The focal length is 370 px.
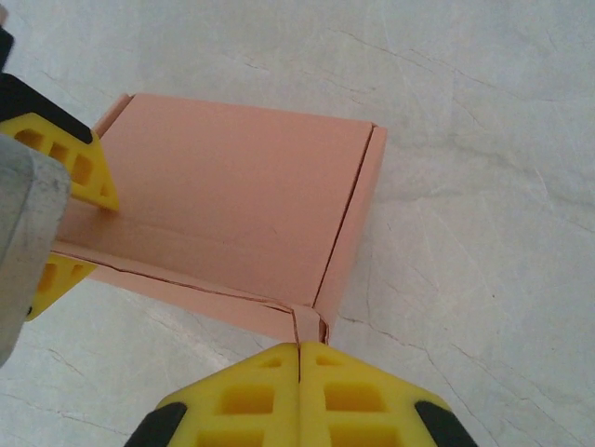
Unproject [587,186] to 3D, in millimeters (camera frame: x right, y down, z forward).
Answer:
(169, -22, 208)

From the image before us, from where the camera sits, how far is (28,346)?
25.5cm

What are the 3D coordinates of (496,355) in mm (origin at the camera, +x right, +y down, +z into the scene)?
(119, 76, 211)

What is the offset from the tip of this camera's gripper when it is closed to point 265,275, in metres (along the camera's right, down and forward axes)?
(-0.012, -0.015, 0.051)

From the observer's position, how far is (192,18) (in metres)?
0.248

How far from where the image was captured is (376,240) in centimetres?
22.4

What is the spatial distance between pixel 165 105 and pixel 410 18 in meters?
0.160

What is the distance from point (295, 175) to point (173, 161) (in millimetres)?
61

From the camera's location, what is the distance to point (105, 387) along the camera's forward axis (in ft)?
0.804

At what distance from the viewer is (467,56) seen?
0.221 metres

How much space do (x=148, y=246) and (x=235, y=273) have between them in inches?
1.62

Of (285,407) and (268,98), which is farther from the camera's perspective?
(268,98)

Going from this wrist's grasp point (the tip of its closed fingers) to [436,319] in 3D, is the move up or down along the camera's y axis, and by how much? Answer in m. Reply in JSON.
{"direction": "down", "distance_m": 0.021}

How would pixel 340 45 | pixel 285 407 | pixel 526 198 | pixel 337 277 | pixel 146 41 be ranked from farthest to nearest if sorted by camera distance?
pixel 146 41 > pixel 340 45 > pixel 526 198 > pixel 337 277 > pixel 285 407

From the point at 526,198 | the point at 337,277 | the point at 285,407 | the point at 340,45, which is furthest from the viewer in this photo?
the point at 340,45

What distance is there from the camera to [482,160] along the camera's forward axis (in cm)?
21.7

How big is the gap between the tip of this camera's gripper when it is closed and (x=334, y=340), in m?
0.139

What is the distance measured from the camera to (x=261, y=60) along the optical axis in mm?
240

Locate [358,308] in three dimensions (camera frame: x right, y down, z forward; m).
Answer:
(0.040, 0.051, 0.224)

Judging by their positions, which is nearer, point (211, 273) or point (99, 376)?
point (211, 273)

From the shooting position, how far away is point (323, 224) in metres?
0.160

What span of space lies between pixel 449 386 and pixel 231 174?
175 mm

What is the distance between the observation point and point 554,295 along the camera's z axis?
8.18 inches

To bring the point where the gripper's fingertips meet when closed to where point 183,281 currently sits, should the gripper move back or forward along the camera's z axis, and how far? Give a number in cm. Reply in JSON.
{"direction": "forward", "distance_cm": 5.1}

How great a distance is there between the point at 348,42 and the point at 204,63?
0.096m

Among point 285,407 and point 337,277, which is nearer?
point 285,407

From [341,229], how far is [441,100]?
122mm
